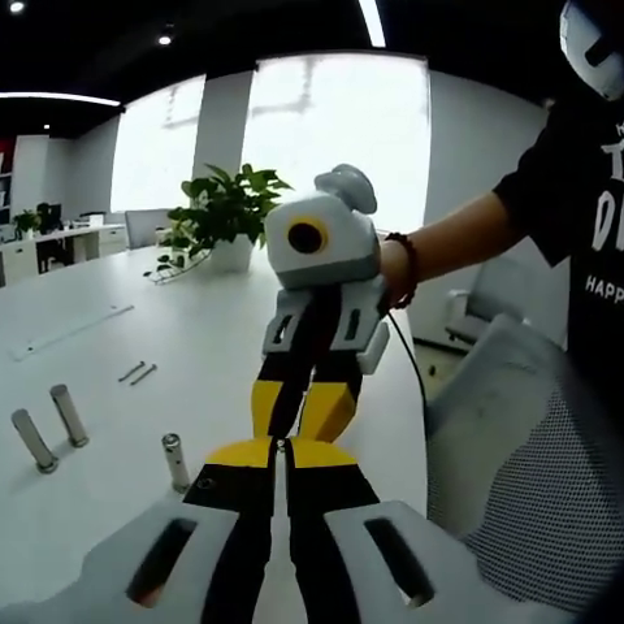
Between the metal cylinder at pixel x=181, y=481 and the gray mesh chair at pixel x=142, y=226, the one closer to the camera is the metal cylinder.
